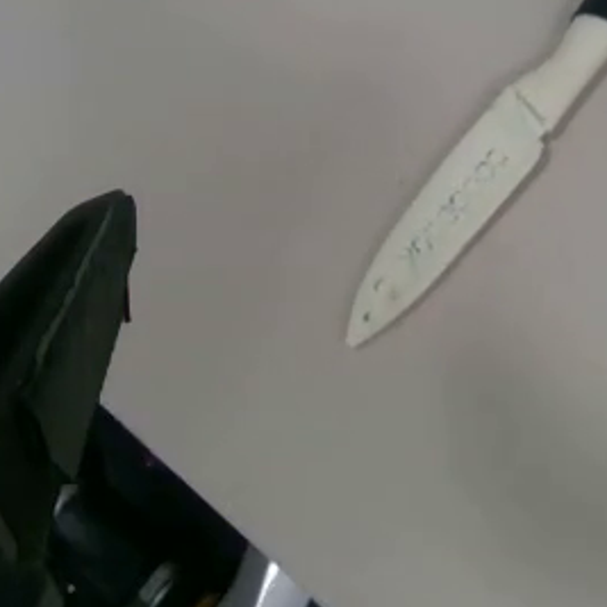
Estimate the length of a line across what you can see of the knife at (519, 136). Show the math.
Physical span ~ 2.9 cm
Edges: (487, 110), (542, 155)
Apparent span = sqrt((542 - 487)**2 + (155 - 110)**2) = 71 px
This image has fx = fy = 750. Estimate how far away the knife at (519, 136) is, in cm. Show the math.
Depth = focal length * physical span / apparent span = 750 * 2.9 / 71 = 30.6 cm
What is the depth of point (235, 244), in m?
0.308
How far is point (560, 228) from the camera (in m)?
0.305
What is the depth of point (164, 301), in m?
0.304
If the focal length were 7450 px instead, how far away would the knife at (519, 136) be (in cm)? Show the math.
Depth = focal length * physical span / apparent span = 7450 * 2.9 / 71 = 304.3 cm
